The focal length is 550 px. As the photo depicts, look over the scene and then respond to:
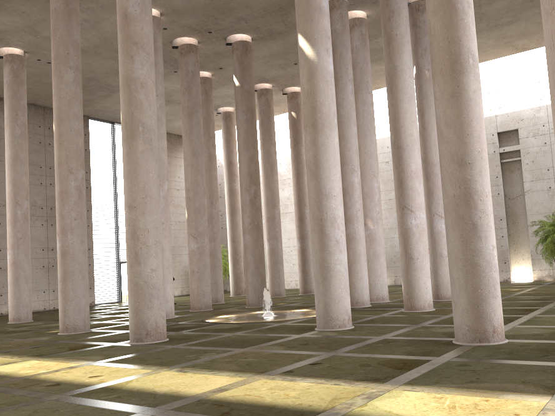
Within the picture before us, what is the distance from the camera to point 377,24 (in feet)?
70.3

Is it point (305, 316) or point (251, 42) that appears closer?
point (305, 316)

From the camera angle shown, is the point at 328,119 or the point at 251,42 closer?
the point at 328,119

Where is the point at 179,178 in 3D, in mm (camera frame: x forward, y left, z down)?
(36330, 6389, -1931)

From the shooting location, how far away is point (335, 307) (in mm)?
12120

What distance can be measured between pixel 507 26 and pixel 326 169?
563 inches

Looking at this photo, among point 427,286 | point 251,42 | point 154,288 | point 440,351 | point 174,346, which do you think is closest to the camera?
point 440,351

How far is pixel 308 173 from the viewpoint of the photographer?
12.7 meters

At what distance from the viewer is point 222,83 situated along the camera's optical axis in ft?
89.0

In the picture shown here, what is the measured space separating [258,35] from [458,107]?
555 inches

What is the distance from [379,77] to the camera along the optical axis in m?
27.5

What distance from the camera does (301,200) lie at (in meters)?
27.8

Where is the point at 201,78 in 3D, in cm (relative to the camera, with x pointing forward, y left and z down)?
(2545, 347, -590)

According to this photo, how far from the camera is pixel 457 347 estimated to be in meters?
8.75

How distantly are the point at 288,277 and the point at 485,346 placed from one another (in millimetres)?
25754

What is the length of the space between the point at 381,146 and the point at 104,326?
19304 mm

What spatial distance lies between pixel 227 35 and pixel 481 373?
17.9 meters

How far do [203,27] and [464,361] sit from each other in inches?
662

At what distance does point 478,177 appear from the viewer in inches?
359

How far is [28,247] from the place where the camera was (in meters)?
21.3

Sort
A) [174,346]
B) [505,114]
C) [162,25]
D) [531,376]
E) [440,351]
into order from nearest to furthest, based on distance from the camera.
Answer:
1. [531,376]
2. [440,351]
3. [174,346]
4. [162,25]
5. [505,114]

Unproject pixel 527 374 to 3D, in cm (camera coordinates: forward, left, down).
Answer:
(651, -298, 199)

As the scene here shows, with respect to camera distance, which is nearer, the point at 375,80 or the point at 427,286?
the point at 427,286
